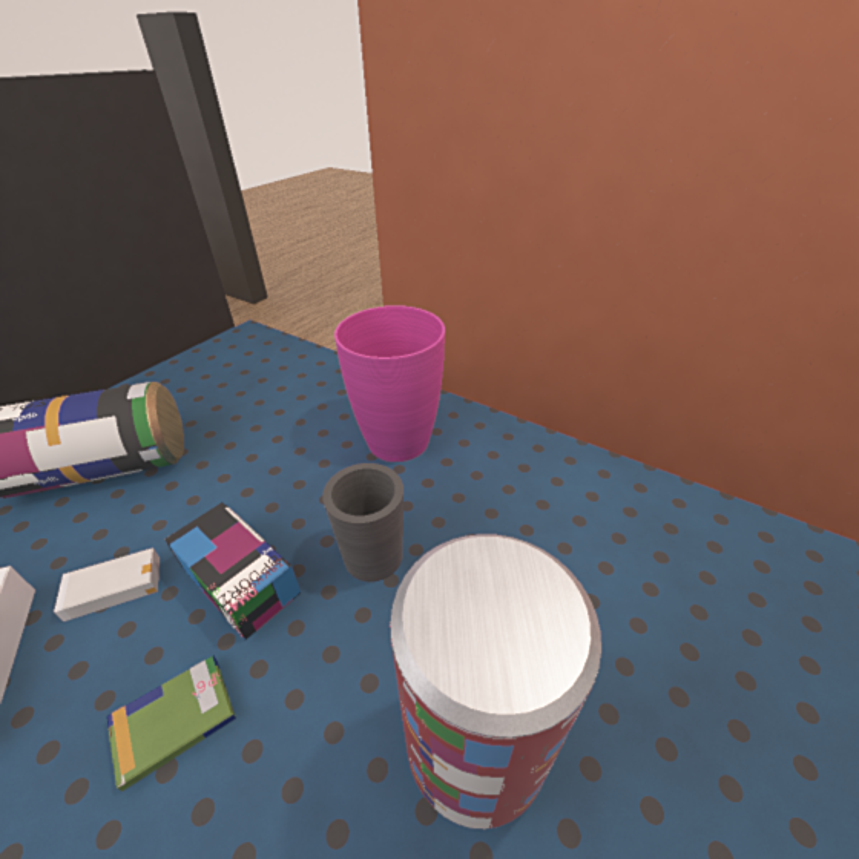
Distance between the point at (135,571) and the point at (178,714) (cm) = 9.7
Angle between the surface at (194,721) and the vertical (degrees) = 90
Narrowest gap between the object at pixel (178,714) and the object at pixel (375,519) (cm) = 8.4
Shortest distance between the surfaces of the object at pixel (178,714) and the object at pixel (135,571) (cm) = 6.4
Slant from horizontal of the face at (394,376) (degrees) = 88
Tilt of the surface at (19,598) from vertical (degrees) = 0
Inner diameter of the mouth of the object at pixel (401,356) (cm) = 7.4
